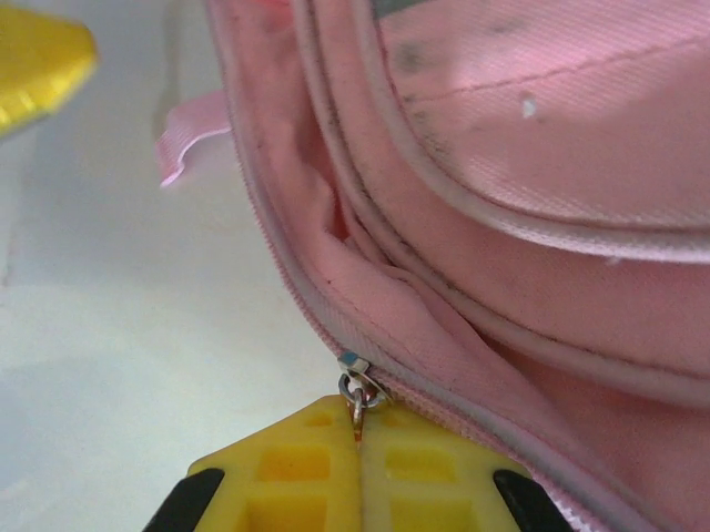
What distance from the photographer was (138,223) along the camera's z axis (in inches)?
9.61

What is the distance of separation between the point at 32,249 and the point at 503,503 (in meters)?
0.33

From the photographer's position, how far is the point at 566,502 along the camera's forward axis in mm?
89

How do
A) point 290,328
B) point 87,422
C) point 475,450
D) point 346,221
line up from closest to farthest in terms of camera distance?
point 475,450, point 346,221, point 290,328, point 87,422

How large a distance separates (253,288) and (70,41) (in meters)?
0.13

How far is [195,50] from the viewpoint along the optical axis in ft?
0.75

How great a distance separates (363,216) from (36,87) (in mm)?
147

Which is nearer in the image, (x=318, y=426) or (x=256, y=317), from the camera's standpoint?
(x=318, y=426)

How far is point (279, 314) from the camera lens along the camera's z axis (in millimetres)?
199

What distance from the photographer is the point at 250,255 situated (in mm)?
208

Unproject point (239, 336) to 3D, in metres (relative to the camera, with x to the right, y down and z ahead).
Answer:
(-0.055, 0.034, 0.209)

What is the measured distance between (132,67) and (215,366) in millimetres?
180

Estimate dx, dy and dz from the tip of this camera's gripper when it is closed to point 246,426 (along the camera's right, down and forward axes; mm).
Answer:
(-51, 42, 111)

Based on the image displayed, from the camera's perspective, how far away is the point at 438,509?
6.0cm

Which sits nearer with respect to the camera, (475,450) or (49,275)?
(475,450)

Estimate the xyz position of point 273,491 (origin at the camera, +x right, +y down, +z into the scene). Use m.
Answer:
(-0.011, 0.032, 0.061)

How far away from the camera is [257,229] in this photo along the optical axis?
206mm

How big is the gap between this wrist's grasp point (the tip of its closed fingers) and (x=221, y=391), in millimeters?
138

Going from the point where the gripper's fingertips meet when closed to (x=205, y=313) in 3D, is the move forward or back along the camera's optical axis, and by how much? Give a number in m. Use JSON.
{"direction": "forward", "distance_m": 0.125}

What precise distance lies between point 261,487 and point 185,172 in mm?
201

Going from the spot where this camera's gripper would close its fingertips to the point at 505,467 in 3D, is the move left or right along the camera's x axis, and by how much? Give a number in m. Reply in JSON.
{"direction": "right", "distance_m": 0.023}

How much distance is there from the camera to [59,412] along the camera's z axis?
270mm

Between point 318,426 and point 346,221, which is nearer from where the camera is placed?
point 318,426

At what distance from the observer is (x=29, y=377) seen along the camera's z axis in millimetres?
287

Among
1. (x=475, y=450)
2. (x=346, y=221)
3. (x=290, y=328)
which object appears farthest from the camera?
(x=290, y=328)

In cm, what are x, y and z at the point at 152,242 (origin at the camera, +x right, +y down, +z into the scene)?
(-11.0, -1.3, 23.8)

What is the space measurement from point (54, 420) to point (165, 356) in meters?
0.11
